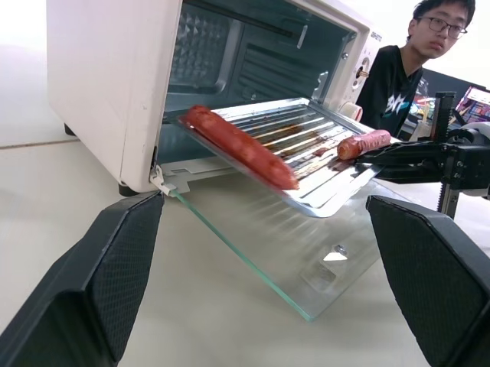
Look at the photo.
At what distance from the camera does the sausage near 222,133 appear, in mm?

221 mm

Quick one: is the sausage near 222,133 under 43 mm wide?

Yep

